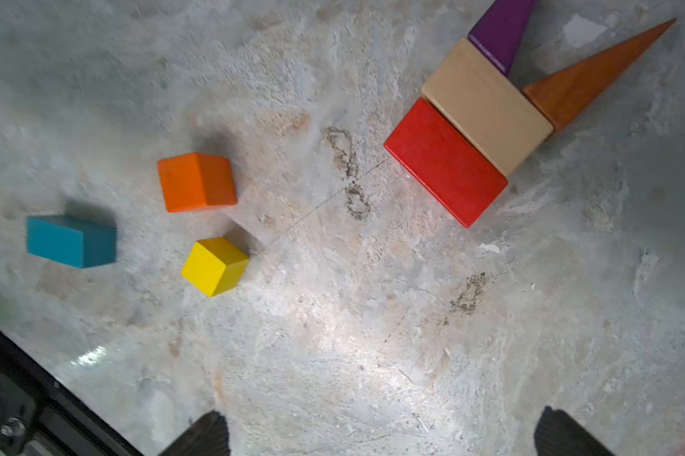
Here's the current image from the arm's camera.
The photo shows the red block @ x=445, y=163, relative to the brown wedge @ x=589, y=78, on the left.
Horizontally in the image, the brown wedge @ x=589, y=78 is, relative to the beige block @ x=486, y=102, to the right.
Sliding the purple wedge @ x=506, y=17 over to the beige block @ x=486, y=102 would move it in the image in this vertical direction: down.
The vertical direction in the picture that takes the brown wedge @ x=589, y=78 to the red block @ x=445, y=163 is down.
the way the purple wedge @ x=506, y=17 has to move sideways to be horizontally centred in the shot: left.
